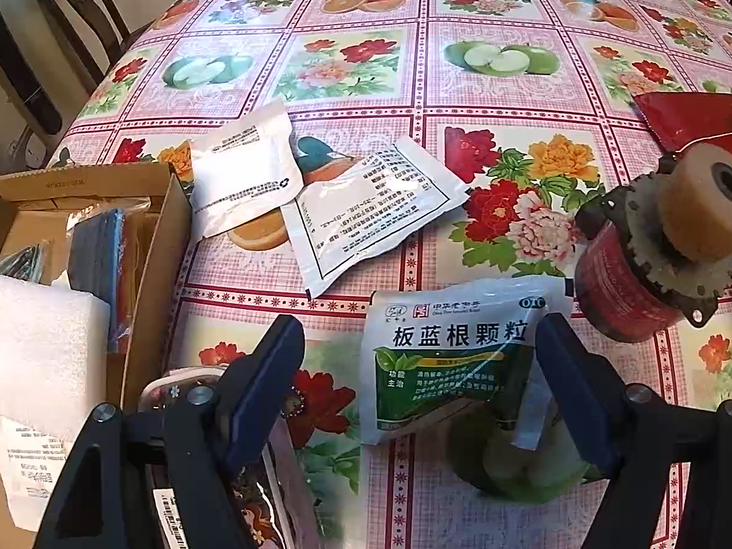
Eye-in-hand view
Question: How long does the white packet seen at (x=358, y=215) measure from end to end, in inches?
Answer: Approximately 3.3 in

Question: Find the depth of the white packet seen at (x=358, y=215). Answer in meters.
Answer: Approximately 0.174 m

